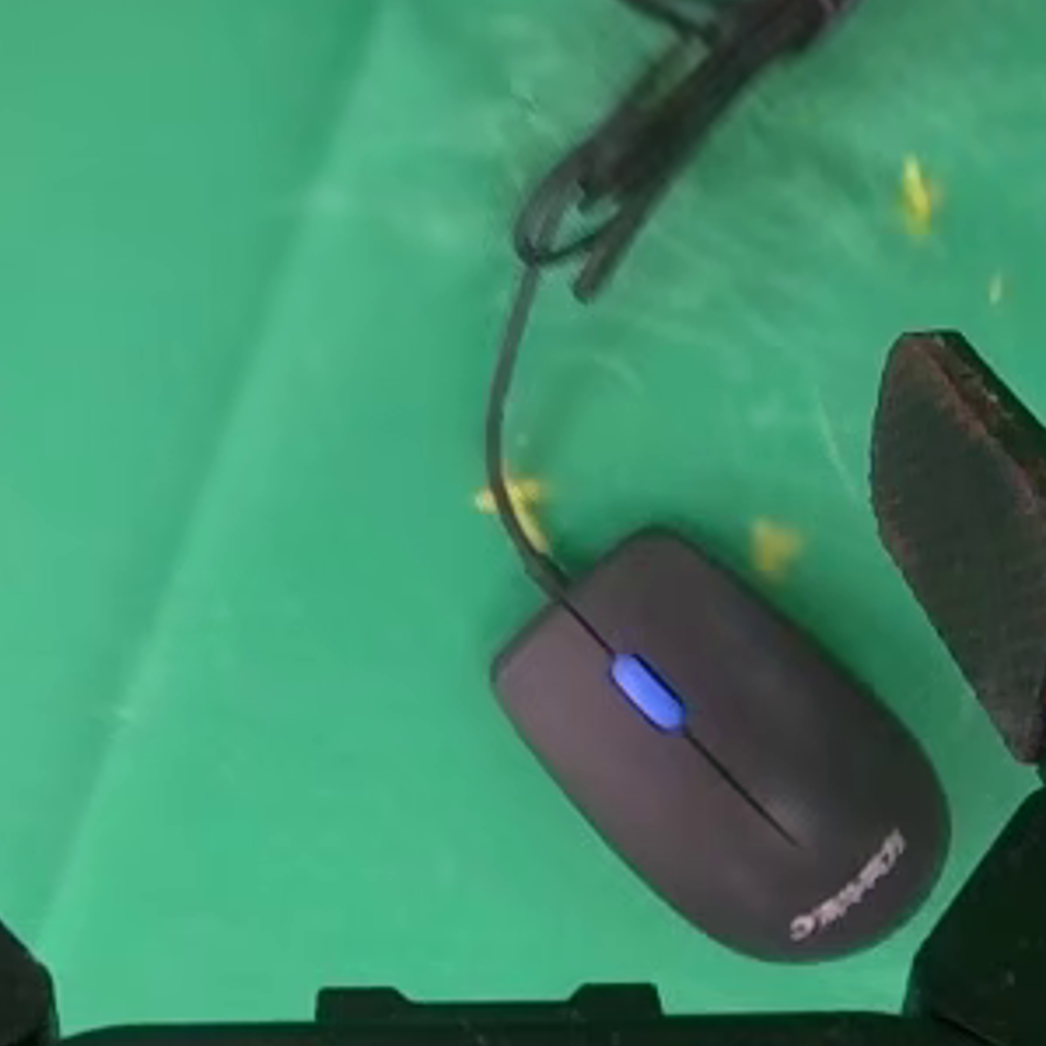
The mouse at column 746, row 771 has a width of 5.9 cm.
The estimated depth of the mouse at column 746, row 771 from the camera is 30.4 cm.
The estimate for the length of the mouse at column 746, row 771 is 9.5 cm.
